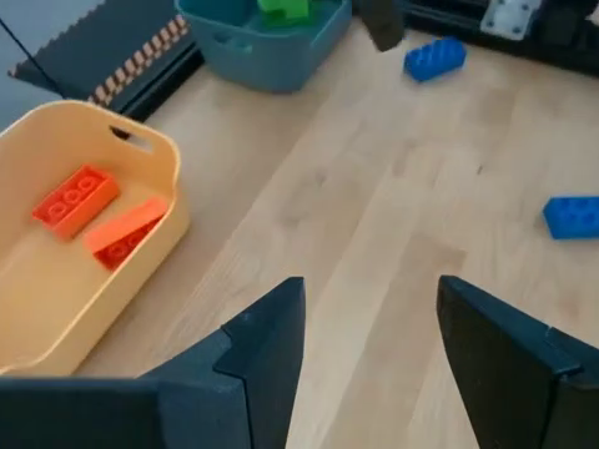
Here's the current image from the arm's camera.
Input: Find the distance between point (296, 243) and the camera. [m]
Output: Looks like 0.344 meters.
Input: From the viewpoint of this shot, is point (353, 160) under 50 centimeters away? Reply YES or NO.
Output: YES
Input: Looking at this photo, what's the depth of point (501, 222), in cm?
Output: 33.7 centimeters or so.
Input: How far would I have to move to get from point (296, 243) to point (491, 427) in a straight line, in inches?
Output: 10.8 inches
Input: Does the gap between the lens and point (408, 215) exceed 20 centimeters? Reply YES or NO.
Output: YES
